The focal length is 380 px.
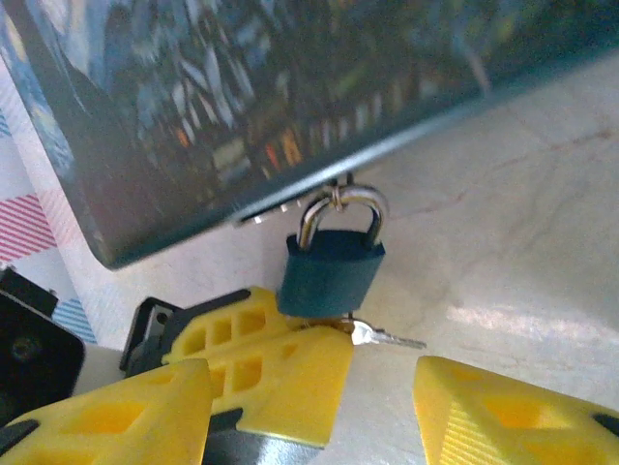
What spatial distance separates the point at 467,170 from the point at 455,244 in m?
0.023

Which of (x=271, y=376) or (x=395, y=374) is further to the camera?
(x=395, y=374)

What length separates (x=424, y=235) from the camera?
122 millimetres

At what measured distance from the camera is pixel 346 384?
6.98 inches

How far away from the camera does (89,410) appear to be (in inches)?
2.71

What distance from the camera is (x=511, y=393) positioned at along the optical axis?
0.070 m

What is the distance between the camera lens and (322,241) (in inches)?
3.82

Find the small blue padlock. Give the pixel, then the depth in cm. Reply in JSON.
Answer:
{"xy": [331, 271], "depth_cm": 9.5}

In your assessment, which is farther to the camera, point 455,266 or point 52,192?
point 52,192

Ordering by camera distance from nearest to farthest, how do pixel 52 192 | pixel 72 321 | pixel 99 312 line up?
pixel 52 192, pixel 99 312, pixel 72 321

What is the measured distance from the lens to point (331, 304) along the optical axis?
0.337 feet

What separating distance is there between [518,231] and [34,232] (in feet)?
2.214

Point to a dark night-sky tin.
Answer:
[242, 97]

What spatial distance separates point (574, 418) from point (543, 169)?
5.8 cm

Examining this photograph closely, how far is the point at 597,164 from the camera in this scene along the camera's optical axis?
0.085 metres

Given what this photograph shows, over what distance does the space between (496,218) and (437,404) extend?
0.054 metres

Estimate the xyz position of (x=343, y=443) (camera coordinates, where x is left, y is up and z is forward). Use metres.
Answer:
(-0.020, -0.109, 0.196)

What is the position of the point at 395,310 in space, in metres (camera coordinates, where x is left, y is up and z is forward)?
(-0.034, -0.029, 0.142)

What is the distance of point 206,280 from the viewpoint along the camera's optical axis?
0.244 m
